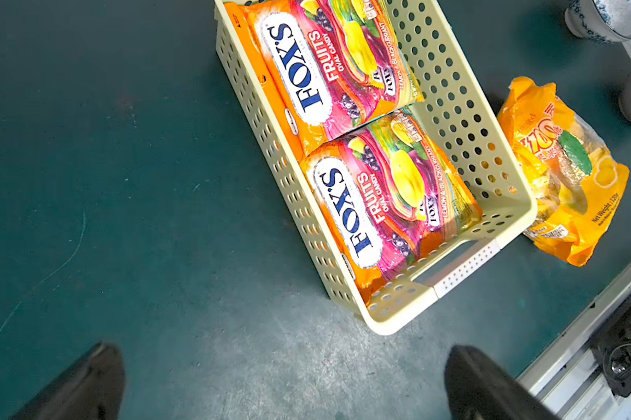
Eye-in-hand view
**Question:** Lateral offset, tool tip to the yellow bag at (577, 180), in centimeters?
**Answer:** right 32.6 cm

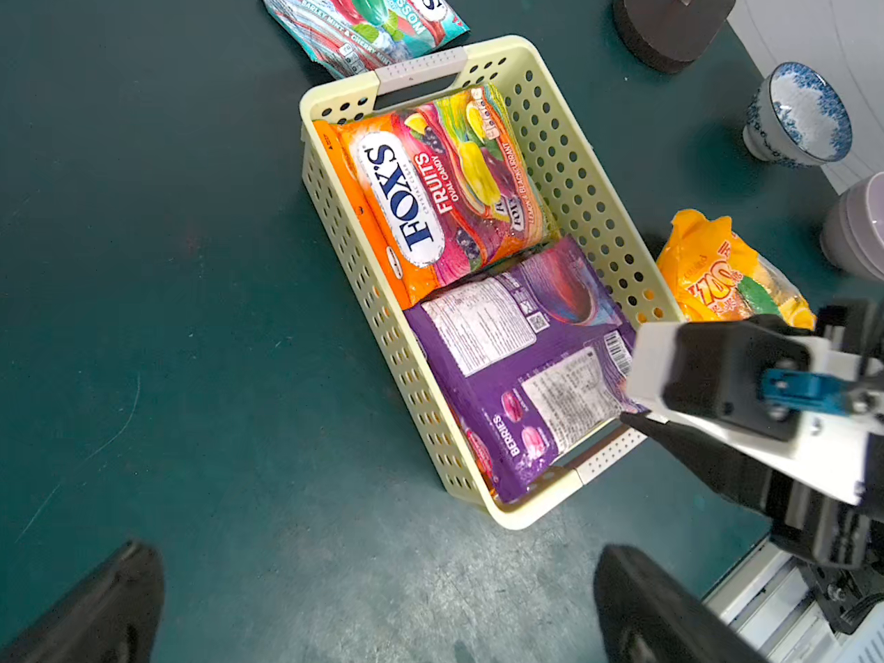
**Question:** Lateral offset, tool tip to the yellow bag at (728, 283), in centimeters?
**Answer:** right 30.4 cm

